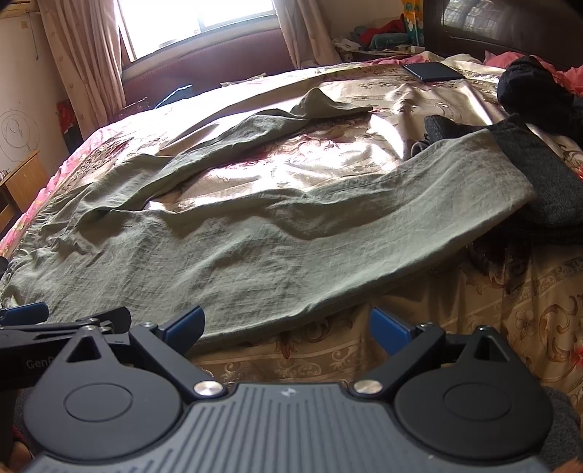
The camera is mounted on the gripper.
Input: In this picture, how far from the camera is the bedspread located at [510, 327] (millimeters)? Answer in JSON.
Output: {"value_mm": 153}
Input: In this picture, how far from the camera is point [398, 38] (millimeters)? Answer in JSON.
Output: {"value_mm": 1218}
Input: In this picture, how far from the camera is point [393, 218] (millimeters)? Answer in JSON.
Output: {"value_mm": 225}
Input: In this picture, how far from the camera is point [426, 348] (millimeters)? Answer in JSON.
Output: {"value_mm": 71}
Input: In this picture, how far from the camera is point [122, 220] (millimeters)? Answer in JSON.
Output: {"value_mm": 323}
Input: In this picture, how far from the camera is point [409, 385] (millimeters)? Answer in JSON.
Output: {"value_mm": 54}
